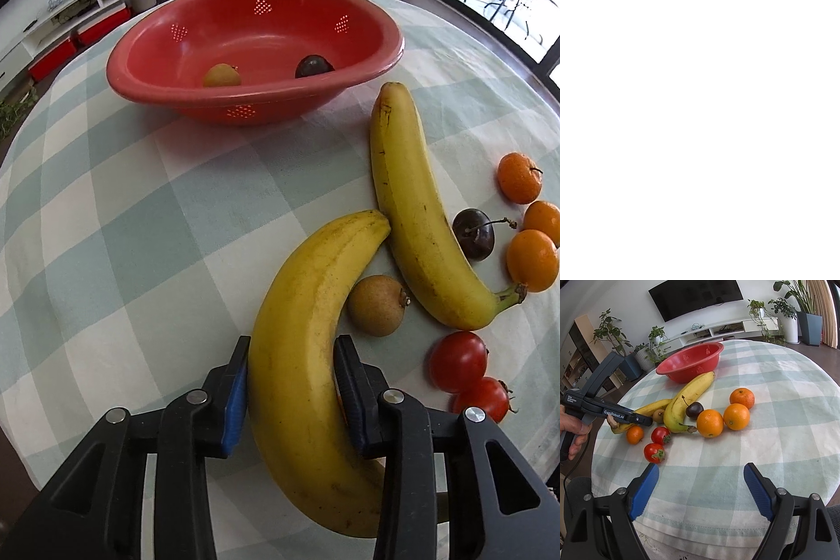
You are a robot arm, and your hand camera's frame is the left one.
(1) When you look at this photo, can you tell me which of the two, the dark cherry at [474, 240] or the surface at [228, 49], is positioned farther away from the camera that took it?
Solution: It's the surface at [228, 49].
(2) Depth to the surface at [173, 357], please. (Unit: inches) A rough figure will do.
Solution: Roughly 5 inches from the viewpoint.
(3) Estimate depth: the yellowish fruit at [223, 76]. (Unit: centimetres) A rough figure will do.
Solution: About 15 centimetres.
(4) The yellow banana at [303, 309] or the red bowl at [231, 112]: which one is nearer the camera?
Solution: I'd say the yellow banana.
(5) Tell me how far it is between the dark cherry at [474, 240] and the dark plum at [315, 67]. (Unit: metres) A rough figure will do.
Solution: It's about 0.15 metres.
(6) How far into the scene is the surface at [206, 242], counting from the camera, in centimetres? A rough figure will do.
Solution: 15 centimetres.
